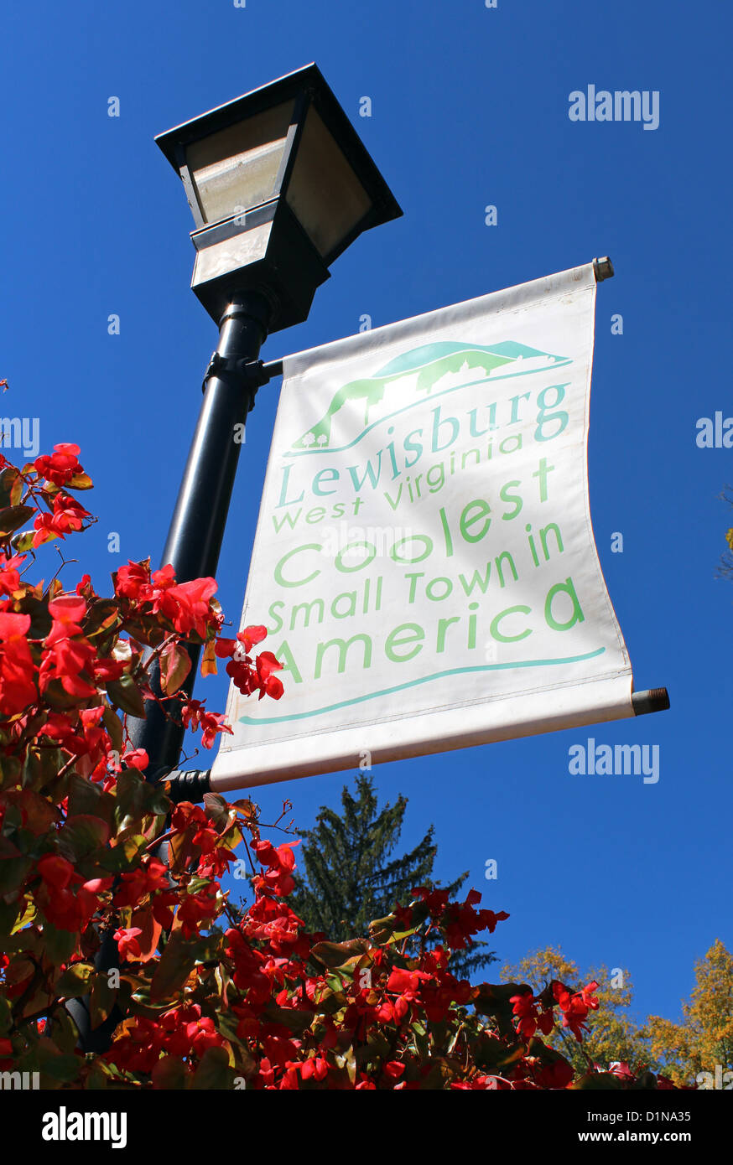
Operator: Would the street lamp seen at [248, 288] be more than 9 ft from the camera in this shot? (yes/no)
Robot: No.
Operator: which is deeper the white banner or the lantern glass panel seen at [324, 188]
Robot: The lantern glass panel.
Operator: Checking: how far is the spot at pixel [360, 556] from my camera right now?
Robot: 5.6 ft.
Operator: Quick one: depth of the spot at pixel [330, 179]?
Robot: 6.7 ft.
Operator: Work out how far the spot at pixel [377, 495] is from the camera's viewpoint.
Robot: 5.8 ft.
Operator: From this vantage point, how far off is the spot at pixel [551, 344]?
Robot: 5.9 ft.
